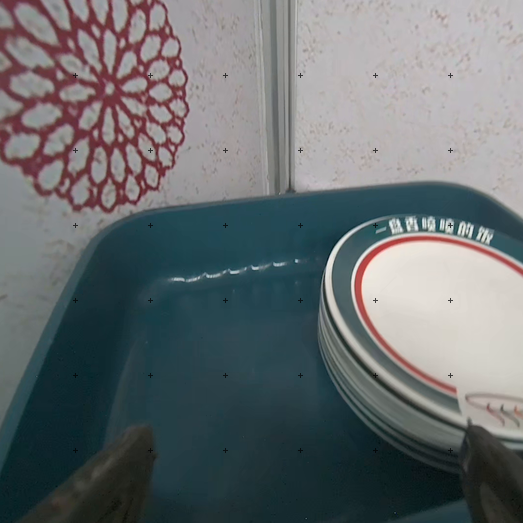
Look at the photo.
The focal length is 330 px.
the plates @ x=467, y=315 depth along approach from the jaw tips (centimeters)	12.8
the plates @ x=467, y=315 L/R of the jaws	right
